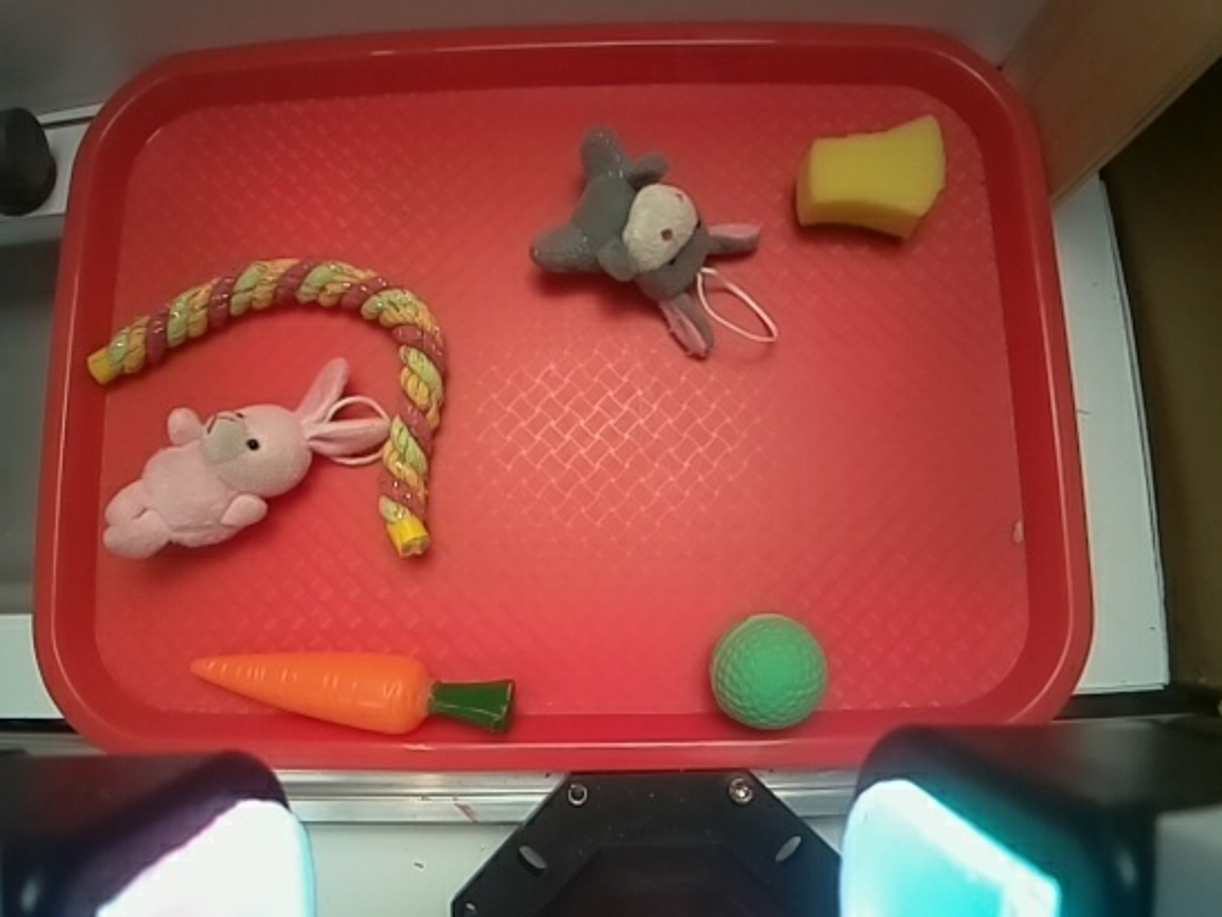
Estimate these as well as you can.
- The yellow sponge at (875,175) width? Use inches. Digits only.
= 1.6
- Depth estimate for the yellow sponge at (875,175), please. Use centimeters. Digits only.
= 28.1
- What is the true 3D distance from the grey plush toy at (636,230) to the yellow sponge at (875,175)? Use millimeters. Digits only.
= 98
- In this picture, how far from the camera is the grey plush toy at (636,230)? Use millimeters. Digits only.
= 279
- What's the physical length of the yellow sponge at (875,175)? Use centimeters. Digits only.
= 5.9
